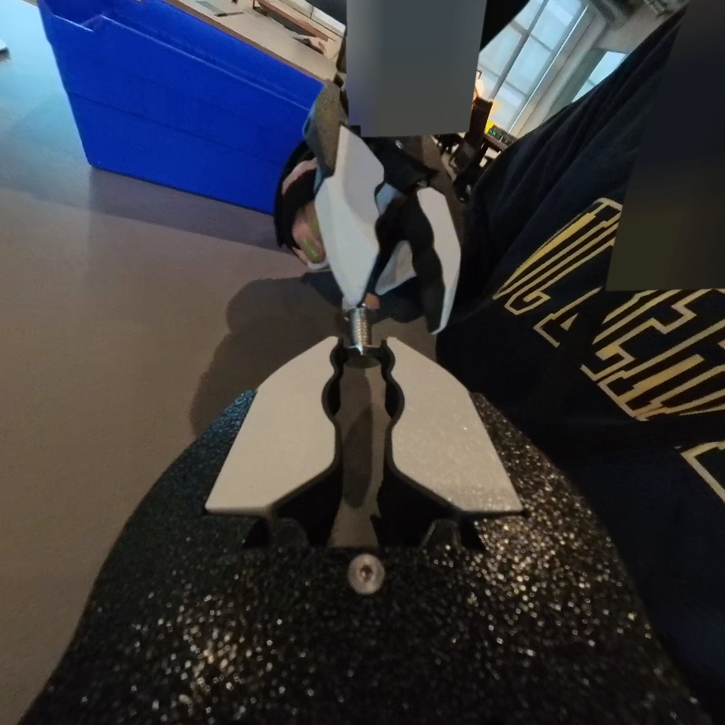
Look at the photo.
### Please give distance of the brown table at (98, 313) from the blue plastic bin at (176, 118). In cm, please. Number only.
18.1

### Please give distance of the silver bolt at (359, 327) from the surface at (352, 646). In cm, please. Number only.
10.2

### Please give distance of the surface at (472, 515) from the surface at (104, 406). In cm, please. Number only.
16.9

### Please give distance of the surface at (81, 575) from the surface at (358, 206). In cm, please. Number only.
17.5

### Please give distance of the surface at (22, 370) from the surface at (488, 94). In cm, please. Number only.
684.1

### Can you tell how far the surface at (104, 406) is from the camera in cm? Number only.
14.6

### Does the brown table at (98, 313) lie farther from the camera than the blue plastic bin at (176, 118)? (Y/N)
N.

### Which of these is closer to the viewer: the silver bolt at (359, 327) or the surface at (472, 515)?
surface at (472, 515)

